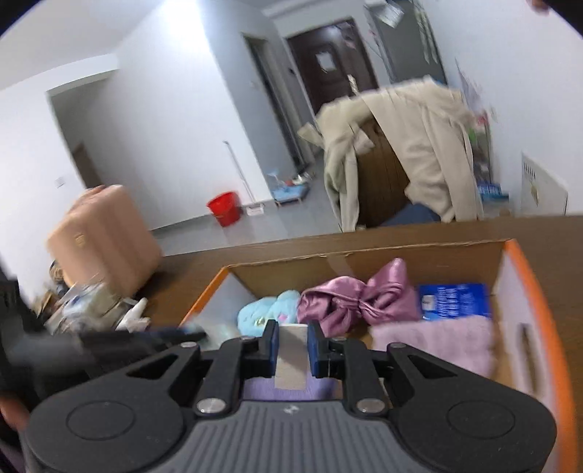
<question>Tell me the distance from the viewpoint to the red bucket @ x=224, y=208. No need to be exact. Tell me briefly.</question>
<answer>The depth is 2.7 meters.</answer>
<question>Tell me the distance from the viewpoint to pixel x=90, y=95. No need to be exact. Tell me briefly.</question>
<answer>The depth is 2.4 meters.</answer>
<question>Tell me the distance from the viewpoint to pixel x=348, y=146. No need to be exact. Tell me briefly.</question>
<answer>The depth is 0.8 meters.</answer>
